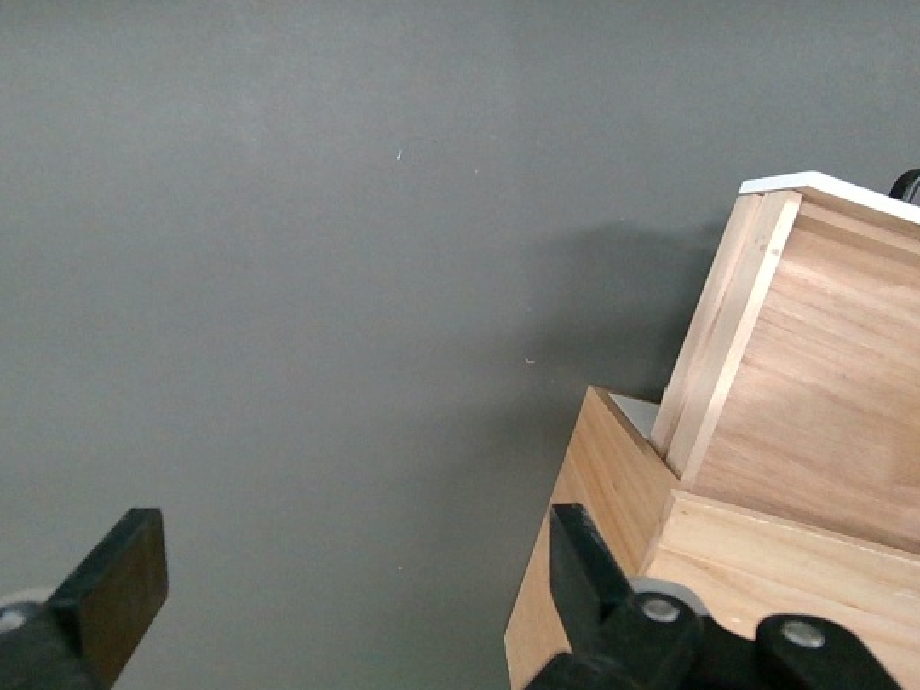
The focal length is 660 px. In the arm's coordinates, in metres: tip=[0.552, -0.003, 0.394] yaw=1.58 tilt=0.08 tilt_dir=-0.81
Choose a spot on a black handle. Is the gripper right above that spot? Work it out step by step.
Black handle: at (910, 181)
Going straight down, the gripper lands at: (419, 304)
Gap right in the picture ≈ 0.298 m
Gap up in the picture ≈ 0.092 m
Picture right, in the arm's axes = (cos(yaw), sin(yaw)) = (cos(1.58), sin(1.58)) = (-0.009, 1.000)
Picture up, in the arm's axes = (-sin(yaw), cos(yaw)) = (-1.000, -0.009)
Move = gap right × picture right + gap up × picture up = 0.298 × (-0.009, 1.000) + 0.092 × (-1.000, -0.009) = (-0.095, 0.297) m
Target = tip + move = (0.552, -0.003) + (-0.095, 0.297) = (0.457, 0.294) m
Length of the move = √((-0.095)² + 0.297²) = 0.312 m
Lined up (within 0.02 m)? 0.312 ≥ 0.02, so no
